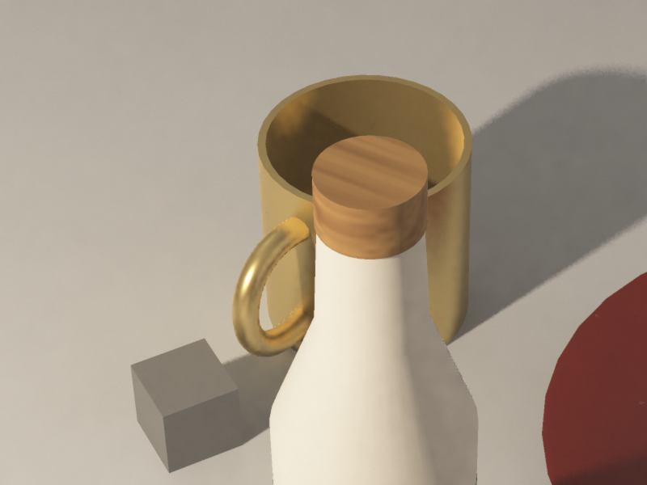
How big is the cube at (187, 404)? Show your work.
Real size ≈ 4.2 cm
Endpoints: (167, 351), (208, 457)
Size in pixels = √((208 - 167)² + (457 - 351)²) = 114 px
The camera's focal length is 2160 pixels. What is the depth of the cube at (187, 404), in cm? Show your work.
Depth = focal length · real size / size in pixels = 2160 · 4.2 / 114 = 79.6 cm
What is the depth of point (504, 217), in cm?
89.4
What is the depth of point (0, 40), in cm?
99.5
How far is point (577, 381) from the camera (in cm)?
79.7
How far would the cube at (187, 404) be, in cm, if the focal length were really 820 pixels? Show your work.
Depth = focal length · real size / size in pixels = 820 · 4.2 / 114 = 30.2 cm
